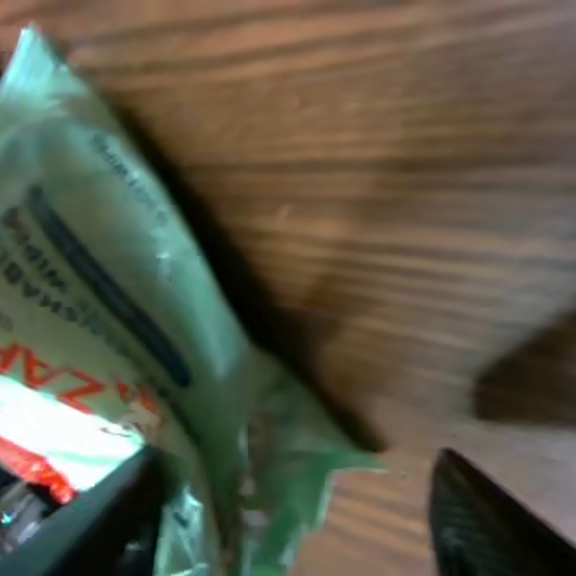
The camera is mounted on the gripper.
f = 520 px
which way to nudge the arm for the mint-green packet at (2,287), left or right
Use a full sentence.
To reach the mint-green packet at (2,287), the hand has to go left.
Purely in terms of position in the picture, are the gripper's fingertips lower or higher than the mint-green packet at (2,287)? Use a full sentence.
In the picture, the gripper's fingertips appear lower than the mint-green packet at (2,287).
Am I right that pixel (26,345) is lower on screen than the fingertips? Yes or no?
No.
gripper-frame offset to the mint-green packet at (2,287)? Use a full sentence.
The hand-frame displacement from the fingertips to the mint-green packet at (2,287) is 5.4 cm left, 3.1 cm up and 1.5 cm forward.
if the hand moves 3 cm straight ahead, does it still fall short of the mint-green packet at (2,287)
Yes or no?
no
